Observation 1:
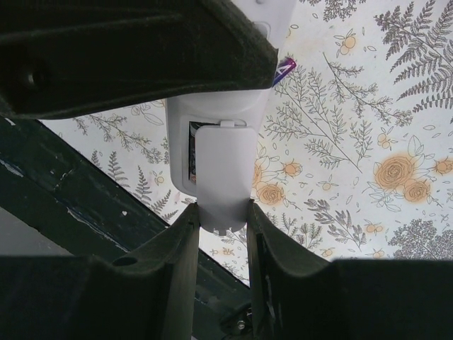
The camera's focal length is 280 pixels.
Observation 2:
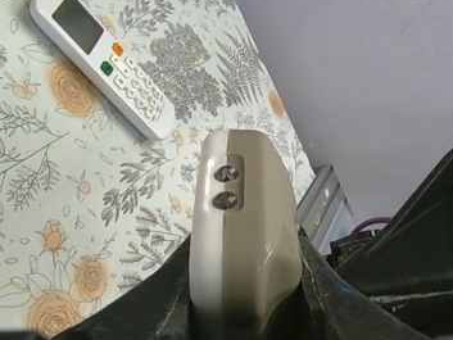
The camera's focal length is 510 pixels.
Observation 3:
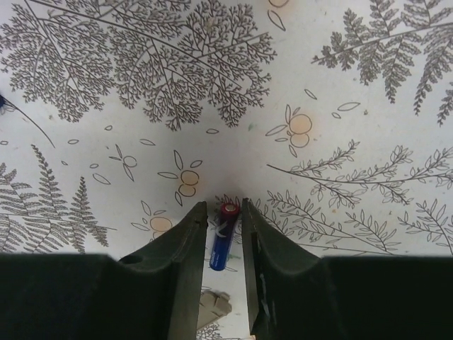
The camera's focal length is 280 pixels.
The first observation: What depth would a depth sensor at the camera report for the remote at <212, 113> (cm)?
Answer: 11.7 centimetres
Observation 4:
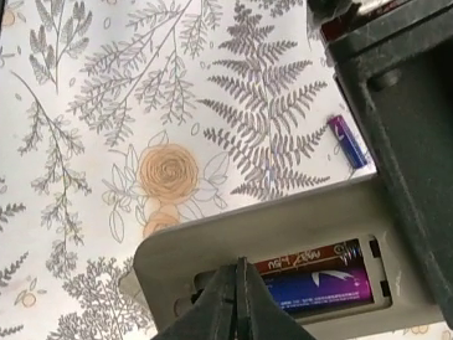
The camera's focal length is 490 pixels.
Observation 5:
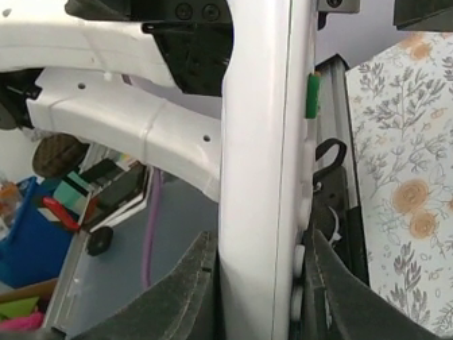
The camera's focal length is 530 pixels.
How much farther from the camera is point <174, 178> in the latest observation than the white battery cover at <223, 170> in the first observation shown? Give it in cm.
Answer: 74.5 centimetres
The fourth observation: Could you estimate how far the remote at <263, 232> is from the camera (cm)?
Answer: 14.1 centimetres
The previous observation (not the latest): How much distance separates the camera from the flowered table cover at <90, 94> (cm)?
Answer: 32.0 centimetres
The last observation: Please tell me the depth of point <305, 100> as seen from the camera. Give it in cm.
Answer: 10.5 centimetres
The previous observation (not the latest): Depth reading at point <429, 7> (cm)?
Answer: 9.6 centimetres
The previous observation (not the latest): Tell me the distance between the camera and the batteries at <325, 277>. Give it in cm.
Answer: 14.1 centimetres
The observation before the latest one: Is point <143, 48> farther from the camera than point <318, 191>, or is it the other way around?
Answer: Point <143, 48>
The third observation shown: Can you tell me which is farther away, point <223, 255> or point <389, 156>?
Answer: Point <223, 255>
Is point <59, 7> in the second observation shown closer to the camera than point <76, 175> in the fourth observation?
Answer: No
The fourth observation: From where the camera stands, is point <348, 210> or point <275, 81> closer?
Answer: Point <348, 210>
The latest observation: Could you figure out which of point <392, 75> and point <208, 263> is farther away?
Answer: Point <392, 75>
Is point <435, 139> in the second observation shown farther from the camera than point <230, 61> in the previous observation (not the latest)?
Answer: Yes
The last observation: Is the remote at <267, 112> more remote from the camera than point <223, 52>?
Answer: No
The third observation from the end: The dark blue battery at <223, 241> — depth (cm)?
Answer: 15.2 centimetres
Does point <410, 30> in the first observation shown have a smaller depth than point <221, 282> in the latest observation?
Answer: No
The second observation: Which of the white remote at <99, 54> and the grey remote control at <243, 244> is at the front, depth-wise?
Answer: The grey remote control
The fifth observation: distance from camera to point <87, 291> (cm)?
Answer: 84.3 centimetres
